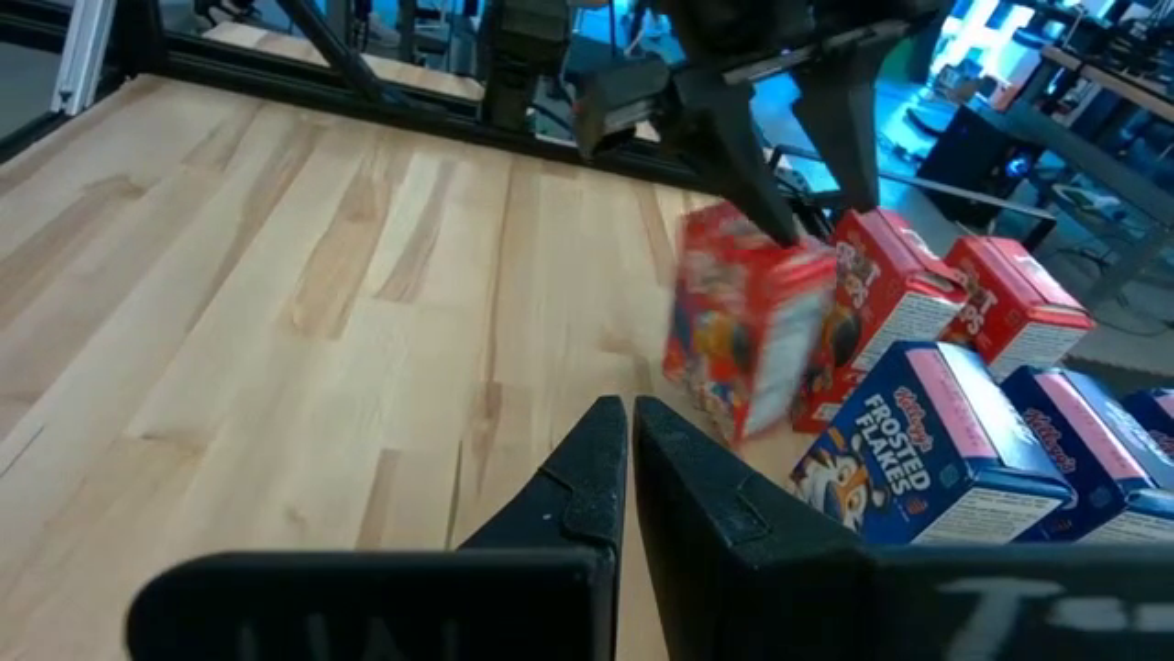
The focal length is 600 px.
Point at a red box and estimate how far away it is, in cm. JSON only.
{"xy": [756, 285], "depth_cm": 28.2}
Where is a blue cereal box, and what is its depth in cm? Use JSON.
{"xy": [927, 469], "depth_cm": 22.3}
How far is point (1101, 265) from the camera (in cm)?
299.7
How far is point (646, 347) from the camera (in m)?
0.468
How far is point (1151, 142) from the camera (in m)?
2.817
